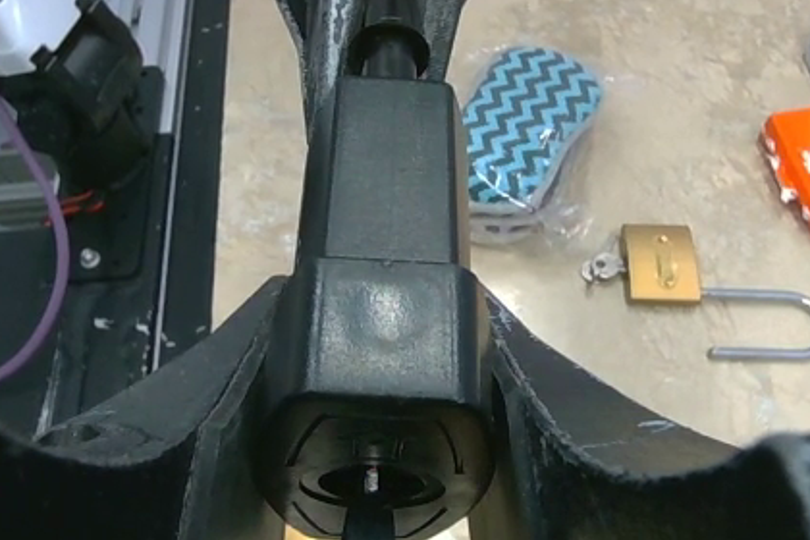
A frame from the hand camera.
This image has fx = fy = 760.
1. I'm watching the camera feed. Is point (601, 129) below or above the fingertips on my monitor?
above
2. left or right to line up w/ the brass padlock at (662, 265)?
right
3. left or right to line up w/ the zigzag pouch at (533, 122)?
right
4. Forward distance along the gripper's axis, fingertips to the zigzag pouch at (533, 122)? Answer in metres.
~0.292 metres
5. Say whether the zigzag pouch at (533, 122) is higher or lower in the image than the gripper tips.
higher
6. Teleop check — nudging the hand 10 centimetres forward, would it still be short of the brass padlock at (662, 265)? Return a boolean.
true
